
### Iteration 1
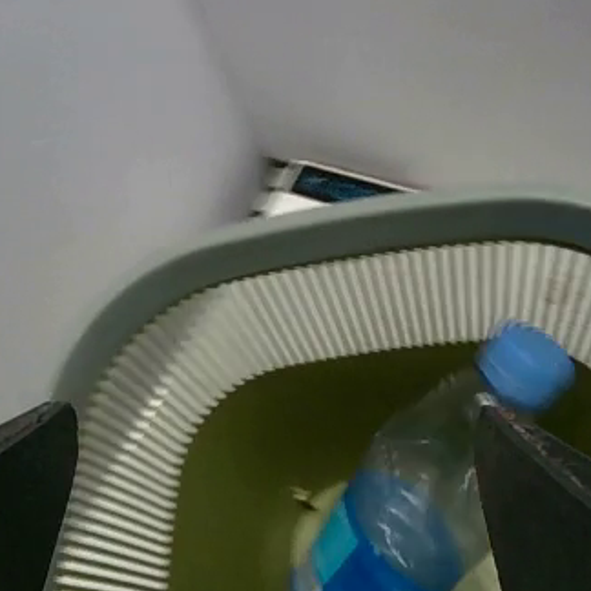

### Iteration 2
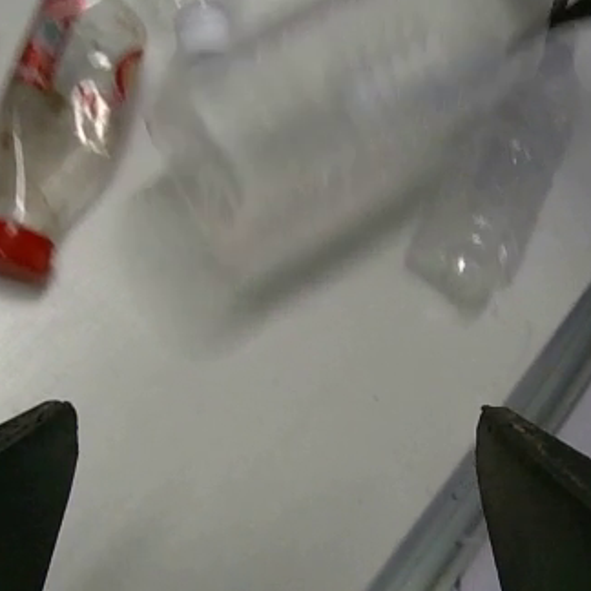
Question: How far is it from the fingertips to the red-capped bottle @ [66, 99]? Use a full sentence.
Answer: The gap from the gripper tips to the red-capped bottle @ [66, 99] is around 27 cm.

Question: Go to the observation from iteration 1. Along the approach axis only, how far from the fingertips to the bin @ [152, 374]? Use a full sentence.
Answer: The remaining forward travel before the fingers are even with the bin @ [152, 374] is 10 cm.

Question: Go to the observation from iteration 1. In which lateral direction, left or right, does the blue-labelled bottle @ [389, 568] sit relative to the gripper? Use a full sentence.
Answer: With respect to the fingers, the blue-labelled bottle @ [389, 568] is located on the right.

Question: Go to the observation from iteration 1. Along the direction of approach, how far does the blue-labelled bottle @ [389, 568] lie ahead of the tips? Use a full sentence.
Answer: The gripper's remaining advance to be level with the blue-labelled bottle @ [389, 568] is 4 cm.

